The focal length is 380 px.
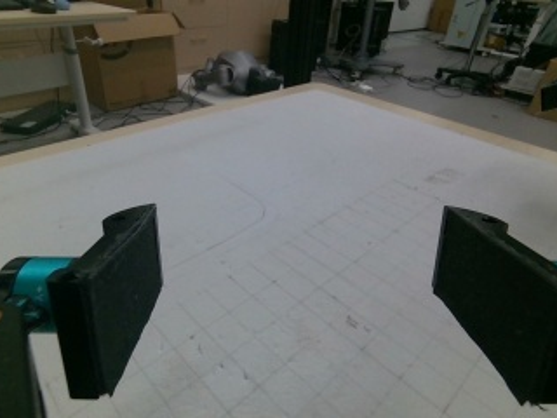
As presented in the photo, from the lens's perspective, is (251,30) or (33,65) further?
(251,30)

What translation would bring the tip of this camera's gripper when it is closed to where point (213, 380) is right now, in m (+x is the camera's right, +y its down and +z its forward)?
(-0.038, 0.081, 0.080)

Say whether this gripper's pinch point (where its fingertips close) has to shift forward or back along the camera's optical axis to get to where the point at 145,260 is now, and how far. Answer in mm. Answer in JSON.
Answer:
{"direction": "back", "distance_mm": 25}

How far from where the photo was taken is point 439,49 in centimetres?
457.6

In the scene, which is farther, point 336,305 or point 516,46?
point 516,46

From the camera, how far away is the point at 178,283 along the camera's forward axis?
0.249 m

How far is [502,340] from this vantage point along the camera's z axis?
0.261 feet

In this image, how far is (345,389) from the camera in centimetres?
19.6

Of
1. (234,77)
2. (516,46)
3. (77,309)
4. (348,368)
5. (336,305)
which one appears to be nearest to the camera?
(77,309)

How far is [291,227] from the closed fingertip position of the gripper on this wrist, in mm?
197

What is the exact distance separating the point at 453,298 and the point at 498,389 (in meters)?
0.146

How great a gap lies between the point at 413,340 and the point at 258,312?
0.305 ft

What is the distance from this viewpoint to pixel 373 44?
148.15 inches

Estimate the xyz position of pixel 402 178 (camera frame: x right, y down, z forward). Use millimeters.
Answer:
(129, -31, 398)

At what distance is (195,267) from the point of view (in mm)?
263

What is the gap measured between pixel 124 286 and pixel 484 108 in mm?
3171

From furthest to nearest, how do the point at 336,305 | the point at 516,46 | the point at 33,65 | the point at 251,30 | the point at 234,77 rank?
the point at 516,46, the point at 251,30, the point at 234,77, the point at 33,65, the point at 336,305

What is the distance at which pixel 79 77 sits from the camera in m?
1.727

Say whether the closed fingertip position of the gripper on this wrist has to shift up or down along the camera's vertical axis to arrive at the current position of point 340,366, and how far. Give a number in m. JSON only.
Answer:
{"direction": "down", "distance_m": 0.078}

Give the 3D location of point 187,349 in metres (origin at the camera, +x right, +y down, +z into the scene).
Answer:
(-0.051, 0.078, 0.207)

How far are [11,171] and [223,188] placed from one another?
20.8 cm

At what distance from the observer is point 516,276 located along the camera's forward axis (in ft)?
0.247

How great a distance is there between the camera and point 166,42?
2.331 metres

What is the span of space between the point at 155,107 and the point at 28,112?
0.710 m

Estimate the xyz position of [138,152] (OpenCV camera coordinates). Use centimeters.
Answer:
(-15.2, -6.1, 40.3)

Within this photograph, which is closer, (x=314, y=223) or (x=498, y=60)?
(x=314, y=223)
